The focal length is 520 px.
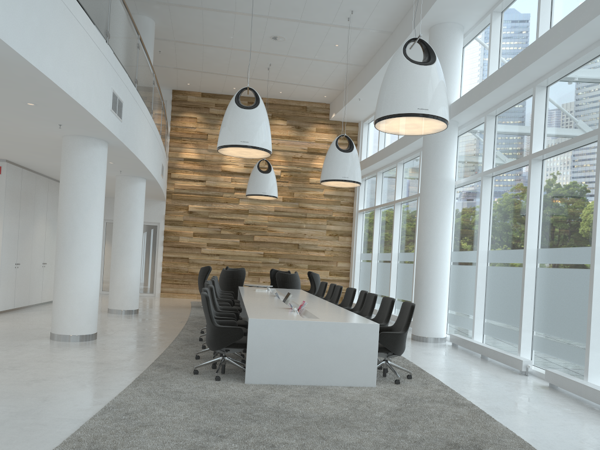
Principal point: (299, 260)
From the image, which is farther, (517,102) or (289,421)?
(517,102)

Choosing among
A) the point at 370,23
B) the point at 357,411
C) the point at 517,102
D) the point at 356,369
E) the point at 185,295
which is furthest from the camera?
the point at 185,295

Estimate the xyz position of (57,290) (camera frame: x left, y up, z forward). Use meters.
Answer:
(3.66, -0.44, 7.84)

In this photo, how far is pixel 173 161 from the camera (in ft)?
55.0

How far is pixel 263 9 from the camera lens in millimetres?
11001

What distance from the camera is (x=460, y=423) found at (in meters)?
4.75

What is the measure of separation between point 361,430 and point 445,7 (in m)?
8.11

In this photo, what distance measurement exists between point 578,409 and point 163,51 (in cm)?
1259

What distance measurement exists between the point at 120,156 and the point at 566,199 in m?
7.25

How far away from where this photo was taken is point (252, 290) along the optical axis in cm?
1081

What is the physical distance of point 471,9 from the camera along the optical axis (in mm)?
9408

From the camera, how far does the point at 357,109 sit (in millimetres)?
15903

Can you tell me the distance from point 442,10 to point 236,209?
9.23 metres

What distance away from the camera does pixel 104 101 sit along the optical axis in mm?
7014

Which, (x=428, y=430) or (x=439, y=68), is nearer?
(x=428, y=430)

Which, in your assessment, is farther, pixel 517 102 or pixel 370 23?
pixel 370 23

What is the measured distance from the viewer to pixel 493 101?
8766 mm

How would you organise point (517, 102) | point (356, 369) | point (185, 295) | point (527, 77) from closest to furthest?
point (356, 369) → point (527, 77) → point (517, 102) → point (185, 295)

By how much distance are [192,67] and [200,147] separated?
284cm

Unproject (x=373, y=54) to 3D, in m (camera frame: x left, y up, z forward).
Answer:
(-1.84, 5.18, 13.01)

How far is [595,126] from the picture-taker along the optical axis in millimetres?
6535

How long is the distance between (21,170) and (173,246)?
6192 mm

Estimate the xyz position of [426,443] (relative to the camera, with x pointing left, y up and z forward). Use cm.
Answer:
(-100, -145, 413)
